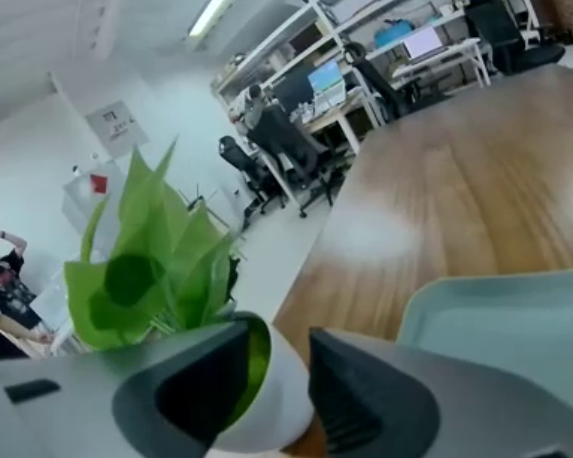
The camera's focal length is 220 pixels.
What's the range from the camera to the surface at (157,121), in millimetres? 2294 mm
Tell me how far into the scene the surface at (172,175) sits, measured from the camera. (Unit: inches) 94.4 in
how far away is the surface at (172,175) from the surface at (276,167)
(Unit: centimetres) 125.8 cm
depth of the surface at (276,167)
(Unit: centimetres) 216.1 cm
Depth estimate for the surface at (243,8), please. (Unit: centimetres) 234.0 cm
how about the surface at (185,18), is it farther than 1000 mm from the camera Yes
